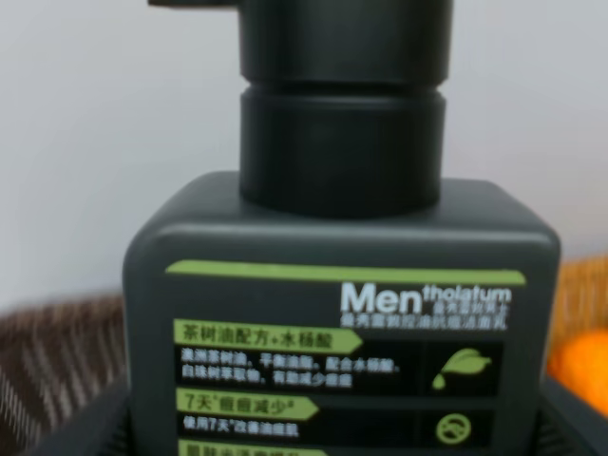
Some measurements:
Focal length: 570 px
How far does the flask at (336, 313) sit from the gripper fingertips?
5.5 cm

